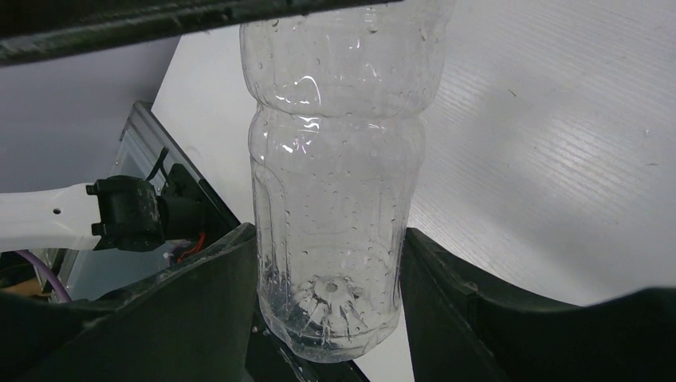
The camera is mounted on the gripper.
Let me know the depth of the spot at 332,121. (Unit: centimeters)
It's 12.1 centimeters away.

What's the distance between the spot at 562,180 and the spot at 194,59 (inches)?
Somewhere around 21.0 inches.

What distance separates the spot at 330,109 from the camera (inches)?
About 4.7 inches from the camera.

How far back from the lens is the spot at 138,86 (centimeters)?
Approximately 63.0 centimeters.

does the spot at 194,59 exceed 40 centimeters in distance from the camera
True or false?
true

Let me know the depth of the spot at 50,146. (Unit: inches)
That's 23.7 inches.

